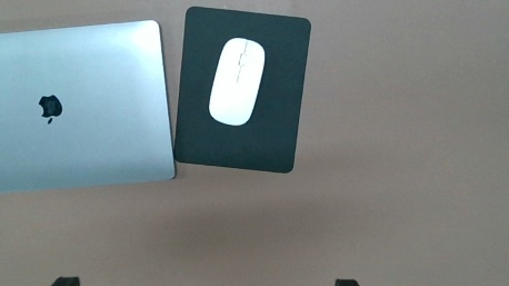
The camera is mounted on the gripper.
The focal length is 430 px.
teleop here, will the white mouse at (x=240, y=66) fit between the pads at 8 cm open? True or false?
true

